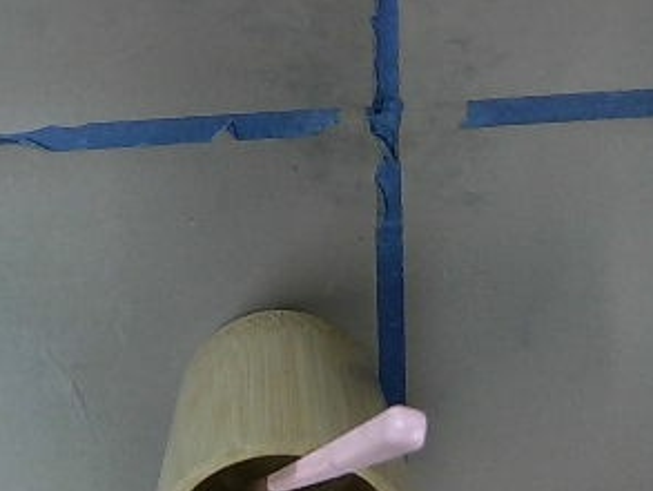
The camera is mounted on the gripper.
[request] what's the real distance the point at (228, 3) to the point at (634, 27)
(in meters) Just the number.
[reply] 0.145
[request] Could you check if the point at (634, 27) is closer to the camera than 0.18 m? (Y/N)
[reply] N
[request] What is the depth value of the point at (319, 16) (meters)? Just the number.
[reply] 0.376
